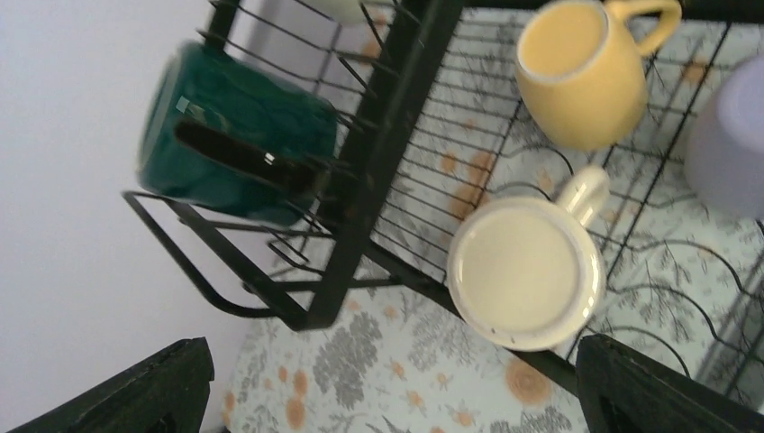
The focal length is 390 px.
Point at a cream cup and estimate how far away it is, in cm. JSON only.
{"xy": [527, 271], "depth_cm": 25.4}
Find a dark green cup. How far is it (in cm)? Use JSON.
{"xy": [234, 131], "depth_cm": 18.9}
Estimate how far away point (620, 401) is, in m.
0.076
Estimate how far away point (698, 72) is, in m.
0.301
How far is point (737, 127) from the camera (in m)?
0.183
